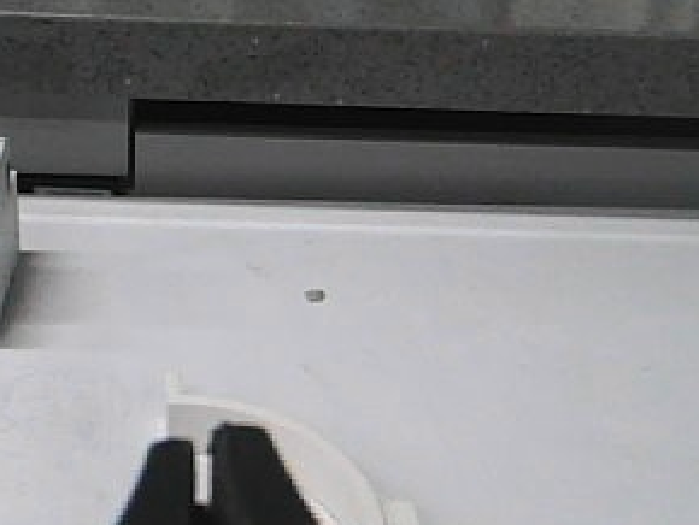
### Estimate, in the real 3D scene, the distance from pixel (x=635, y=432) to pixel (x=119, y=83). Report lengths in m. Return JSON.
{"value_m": 0.264}

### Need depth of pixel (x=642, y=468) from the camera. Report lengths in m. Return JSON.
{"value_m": 0.434}

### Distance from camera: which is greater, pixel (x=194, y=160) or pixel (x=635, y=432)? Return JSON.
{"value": "pixel (x=194, y=160)"}

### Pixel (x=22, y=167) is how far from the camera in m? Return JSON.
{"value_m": 0.568}

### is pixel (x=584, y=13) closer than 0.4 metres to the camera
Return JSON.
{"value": false}

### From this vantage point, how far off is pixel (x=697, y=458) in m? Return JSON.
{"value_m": 0.442}

